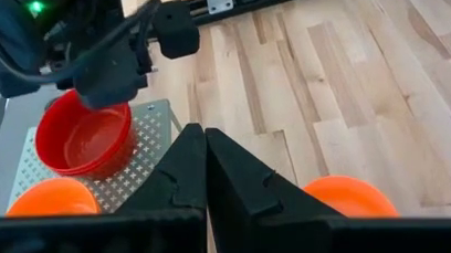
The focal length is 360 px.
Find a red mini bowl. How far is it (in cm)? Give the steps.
Location: (85, 137)
Opposite edges: (39, 125), (133, 149)
Span in pixels = √((133 - 39)² + (149 - 125)²) = 97 px
Actual span ≈ 12.3 cm
Depth = focal length × actual span / span in pixels = 360 × 12.3 / 97 = 45.6 cm
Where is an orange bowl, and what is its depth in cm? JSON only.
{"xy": [347, 193], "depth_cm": 44.2}
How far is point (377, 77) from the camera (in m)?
0.55
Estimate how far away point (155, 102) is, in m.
0.49
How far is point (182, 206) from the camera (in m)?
0.06
